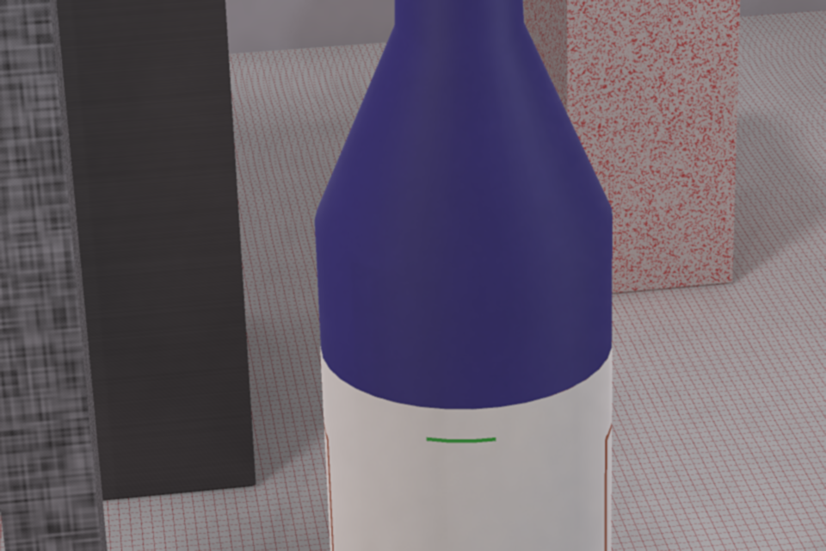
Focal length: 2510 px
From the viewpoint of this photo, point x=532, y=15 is 3.0 m away.
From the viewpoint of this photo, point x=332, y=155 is 3.3 m away.
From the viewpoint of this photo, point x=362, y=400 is 0.6 m away.
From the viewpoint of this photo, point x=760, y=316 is 2.8 m away.
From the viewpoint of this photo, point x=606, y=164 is 2.8 m away.
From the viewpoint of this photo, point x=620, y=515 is 2.5 m away.
